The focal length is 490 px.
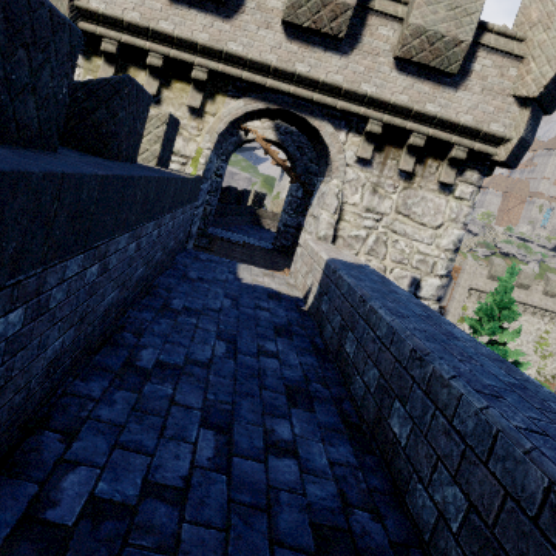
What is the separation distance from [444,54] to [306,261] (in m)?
5.15

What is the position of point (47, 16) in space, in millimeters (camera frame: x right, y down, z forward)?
(-1531, -1733, 3117)

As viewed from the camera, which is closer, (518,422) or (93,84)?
(518,422)

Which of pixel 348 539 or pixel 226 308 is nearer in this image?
pixel 348 539

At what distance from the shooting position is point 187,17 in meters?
10.1

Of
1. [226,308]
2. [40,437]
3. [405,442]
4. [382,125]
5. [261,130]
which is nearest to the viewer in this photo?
[40,437]

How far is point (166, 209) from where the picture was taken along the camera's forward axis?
659cm

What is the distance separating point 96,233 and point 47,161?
0.81 metres

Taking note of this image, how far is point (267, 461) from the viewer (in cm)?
372

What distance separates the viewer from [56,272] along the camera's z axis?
9.39ft

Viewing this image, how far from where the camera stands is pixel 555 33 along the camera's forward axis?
10308 mm

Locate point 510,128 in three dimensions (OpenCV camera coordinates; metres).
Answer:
(5.07, -3.30, 10.98)

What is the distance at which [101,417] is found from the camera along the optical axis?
3564 mm

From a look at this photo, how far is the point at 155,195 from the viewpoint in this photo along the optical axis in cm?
544

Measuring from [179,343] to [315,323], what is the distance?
3037 mm

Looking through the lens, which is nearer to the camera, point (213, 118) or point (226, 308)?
point (226, 308)

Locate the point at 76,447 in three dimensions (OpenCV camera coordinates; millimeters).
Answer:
(-1285, 1064, 3121)

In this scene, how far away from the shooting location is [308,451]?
13.1 feet

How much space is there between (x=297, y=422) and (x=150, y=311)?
103 inches

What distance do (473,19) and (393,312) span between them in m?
7.90

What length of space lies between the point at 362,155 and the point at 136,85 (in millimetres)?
6513

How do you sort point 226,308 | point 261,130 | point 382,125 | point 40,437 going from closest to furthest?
point 40,437
point 226,308
point 382,125
point 261,130

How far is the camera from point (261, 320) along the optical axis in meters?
7.34
